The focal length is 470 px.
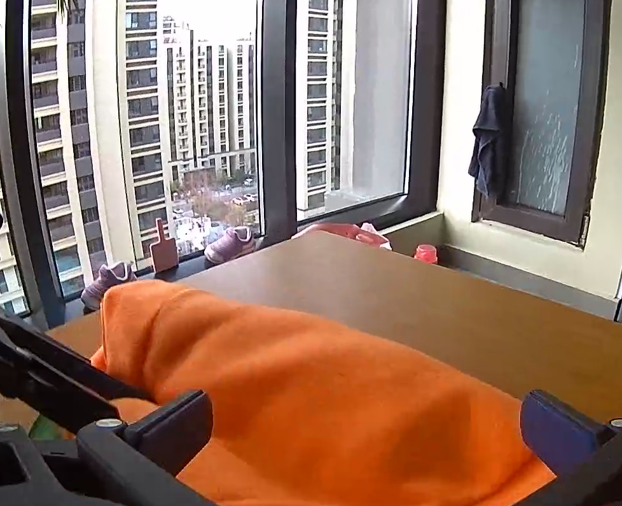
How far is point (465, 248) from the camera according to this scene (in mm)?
1807

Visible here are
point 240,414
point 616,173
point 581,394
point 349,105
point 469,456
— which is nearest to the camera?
point 469,456

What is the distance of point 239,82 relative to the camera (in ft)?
4.088

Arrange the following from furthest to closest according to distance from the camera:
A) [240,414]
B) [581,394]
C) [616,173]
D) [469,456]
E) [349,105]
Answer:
[349,105] > [616,173] > [581,394] > [240,414] > [469,456]

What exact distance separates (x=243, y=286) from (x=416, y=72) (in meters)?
1.463

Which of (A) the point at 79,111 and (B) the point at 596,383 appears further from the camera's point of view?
(A) the point at 79,111

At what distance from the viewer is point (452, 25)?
5.209 feet

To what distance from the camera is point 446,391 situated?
21.9cm

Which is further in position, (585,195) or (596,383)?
(585,195)

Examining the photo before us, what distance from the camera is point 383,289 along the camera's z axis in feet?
1.562

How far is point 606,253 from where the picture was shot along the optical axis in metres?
1.366

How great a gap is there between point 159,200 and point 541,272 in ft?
4.276

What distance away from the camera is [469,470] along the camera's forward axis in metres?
0.201

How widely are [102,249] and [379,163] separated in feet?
3.990

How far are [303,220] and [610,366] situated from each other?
1.257 metres

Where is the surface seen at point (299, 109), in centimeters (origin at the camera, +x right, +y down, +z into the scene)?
(-3.9, -40.5, 130.1)

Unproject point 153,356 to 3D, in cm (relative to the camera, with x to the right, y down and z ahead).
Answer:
(-10.0, 6.3, 28.2)

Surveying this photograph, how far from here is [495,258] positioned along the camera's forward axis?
5.624 ft

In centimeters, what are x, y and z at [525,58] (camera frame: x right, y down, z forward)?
(73.2, -69.9, 145.0)

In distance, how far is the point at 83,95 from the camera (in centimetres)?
96.1

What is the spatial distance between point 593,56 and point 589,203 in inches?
19.76

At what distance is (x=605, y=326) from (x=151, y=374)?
0.391m

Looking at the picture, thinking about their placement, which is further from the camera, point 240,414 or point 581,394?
point 581,394
